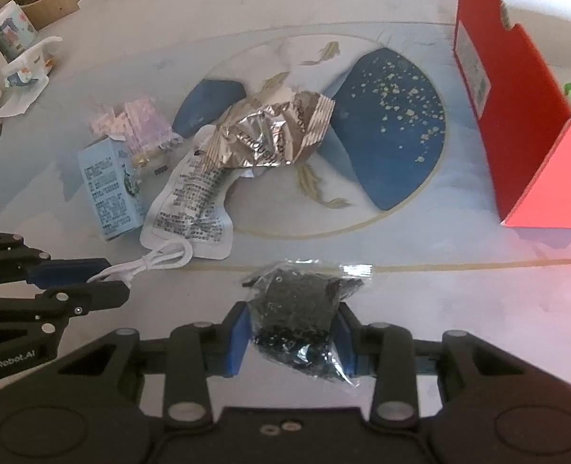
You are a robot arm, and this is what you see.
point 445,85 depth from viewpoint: 0.28 metres
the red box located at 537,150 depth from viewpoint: 0.16 metres
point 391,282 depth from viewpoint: 0.22 metres
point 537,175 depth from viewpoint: 0.16 metres
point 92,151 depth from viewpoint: 0.21 metres
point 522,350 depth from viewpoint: 0.18 metres
